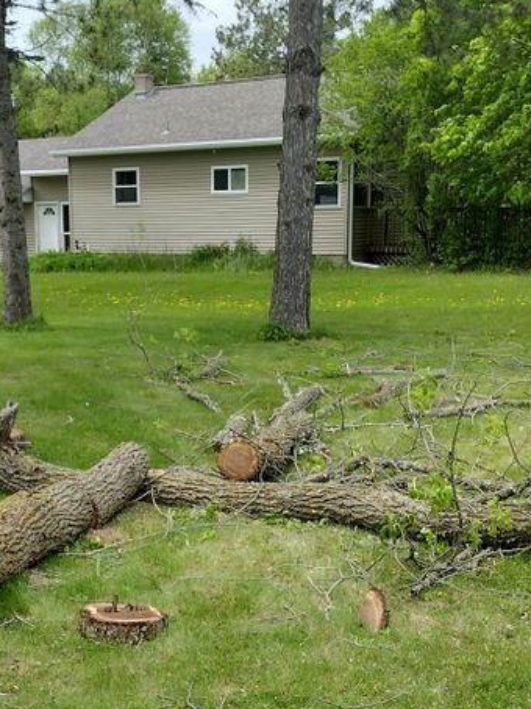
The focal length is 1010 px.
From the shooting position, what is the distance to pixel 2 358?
11065 millimetres

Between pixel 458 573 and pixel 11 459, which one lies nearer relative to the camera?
pixel 458 573

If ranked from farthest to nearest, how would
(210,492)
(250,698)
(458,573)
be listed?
1. (210,492)
2. (458,573)
3. (250,698)

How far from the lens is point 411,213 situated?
89.8 feet

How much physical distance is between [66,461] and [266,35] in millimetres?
54851

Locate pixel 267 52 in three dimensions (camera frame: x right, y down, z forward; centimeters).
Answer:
(-1, -1656, 5742)

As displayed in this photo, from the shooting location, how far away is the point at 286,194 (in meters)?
13.4

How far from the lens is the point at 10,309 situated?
14314 millimetres

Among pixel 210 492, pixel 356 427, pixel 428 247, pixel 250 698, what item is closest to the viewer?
pixel 250 698

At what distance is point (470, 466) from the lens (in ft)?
21.7

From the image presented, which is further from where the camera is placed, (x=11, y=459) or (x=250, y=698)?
(x=11, y=459)

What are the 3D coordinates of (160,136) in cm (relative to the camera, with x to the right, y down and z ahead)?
(-292, -592, 2795)

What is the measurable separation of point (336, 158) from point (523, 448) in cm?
2012

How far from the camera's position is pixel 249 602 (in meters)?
4.74

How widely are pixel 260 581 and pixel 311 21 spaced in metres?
9.48

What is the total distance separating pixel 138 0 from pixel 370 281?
9.22 metres

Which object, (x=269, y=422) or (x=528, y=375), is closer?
(x=269, y=422)

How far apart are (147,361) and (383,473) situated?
483 cm

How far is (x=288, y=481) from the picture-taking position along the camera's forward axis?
6.31m

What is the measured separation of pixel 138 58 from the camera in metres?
50.8

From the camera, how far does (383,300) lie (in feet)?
59.9

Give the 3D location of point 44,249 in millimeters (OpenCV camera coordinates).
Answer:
(-7085, -3356, 32027)

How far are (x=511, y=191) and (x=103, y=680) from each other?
21.9 meters
